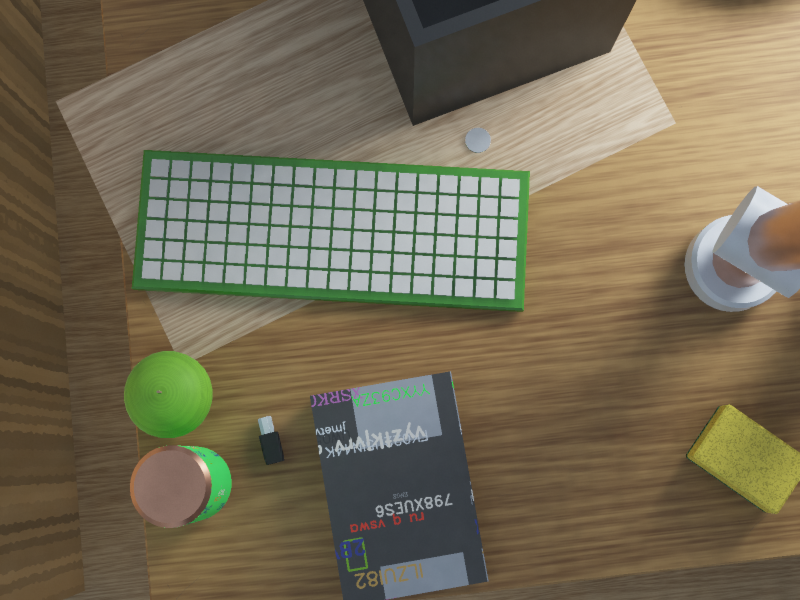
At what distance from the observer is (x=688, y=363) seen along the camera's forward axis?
110.6 cm

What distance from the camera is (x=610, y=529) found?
108.7 cm

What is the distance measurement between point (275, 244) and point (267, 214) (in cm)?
2.9

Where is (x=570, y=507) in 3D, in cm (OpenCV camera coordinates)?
(15.3, 18.7, 109.0)

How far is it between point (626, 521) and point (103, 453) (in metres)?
0.920

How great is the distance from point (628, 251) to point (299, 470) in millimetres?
363

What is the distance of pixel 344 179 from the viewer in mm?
1112

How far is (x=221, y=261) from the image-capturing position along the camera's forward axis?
3.619ft

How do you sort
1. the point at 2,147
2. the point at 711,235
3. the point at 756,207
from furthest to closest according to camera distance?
the point at 2,147
the point at 711,235
the point at 756,207

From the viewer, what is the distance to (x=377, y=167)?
3.664 feet

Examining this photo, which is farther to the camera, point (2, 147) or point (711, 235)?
point (2, 147)

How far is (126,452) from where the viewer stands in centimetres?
175.6

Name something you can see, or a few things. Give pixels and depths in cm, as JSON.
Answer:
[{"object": "plug", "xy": [270, 441], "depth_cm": 108.6}, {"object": "keyboard", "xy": [332, 230], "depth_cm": 110.9}]

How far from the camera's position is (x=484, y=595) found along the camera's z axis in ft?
5.667

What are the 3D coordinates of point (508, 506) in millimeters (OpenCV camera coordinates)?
(98, 186, 1090)

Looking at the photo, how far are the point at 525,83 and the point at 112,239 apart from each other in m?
0.861

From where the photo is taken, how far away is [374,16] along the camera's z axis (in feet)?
3.636

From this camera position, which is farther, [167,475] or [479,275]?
[479,275]
